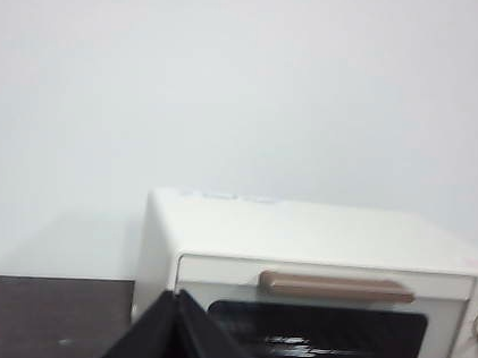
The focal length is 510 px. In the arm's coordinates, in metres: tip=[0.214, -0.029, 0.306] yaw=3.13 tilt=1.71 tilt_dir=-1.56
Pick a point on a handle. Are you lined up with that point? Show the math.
Handle: pixel (275, 282)
Where the gripper would land if lowered vertically: below the picture
Gap right in the picture ≈ 0.100 m
Gap up in the picture ≈ 0.300 m
Picture right, in the arm's axes = (cos(yaw), sin(yaw)) = (cos(3.13), sin(3.13)) = (-1.000, 0.012)
Picture up, in the arm's axes = (-sin(yaw), cos(yaw)) = (-0.012, -1.000)
Move = gap right × picture right + gap up × picture up = 0.100 × (-1.000, 0.012) + 0.300 × (-0.012, -1.000) = (-0.104, -0.299) m
New position = tip + move = (0.214, -0.029) + (-0.104, -0.299) = (0.110, -0.328) m
Distance to move = √((-0.104)² + (-0.299)²) = 0.317 m
Lined up (within 0.02 m)? 0.317 ≥ 0.02, so no
